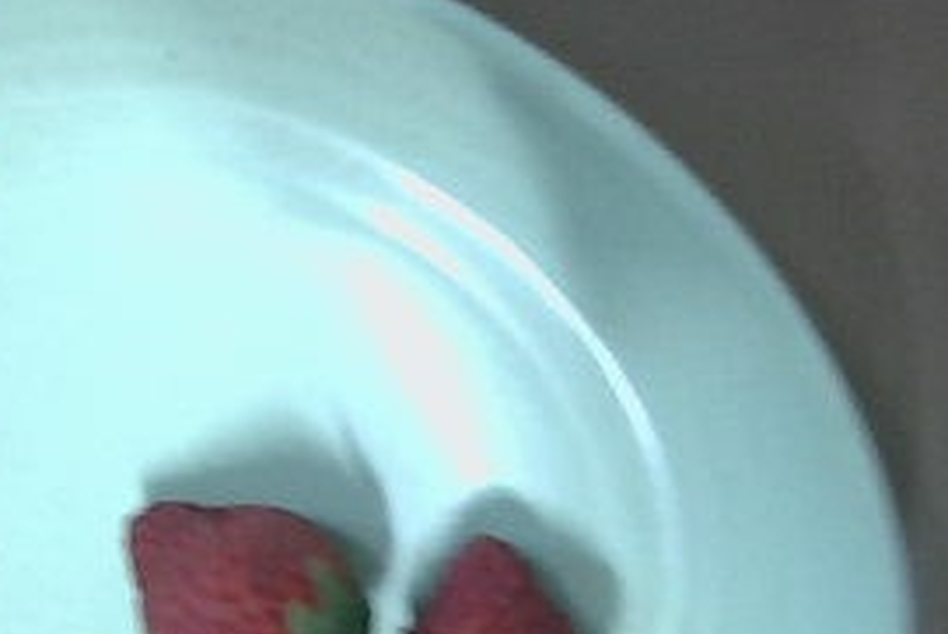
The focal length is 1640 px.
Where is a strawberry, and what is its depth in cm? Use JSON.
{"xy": [250, 597], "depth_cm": 23.5}
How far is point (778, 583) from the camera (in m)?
0.227
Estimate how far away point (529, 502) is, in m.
0.236
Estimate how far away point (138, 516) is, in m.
0.247
